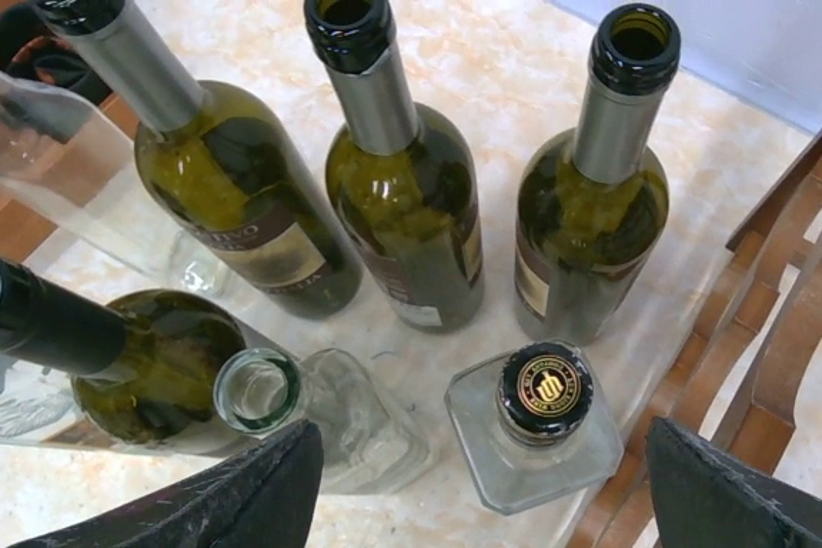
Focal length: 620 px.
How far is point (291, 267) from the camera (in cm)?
37.2
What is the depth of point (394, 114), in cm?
24.0
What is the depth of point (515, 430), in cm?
18.9
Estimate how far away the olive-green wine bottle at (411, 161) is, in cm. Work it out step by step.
Real size ≈ 6.9 cm
Opposite edges: (326, 172), (469, 154)
Apparent size = √((469 − 326)² + (172 − 154)²) = 144 px
Distance from the camera = focal length × real size ÷ apparent size = 620 × 6.9 ÷ 144 = 29.7 cm
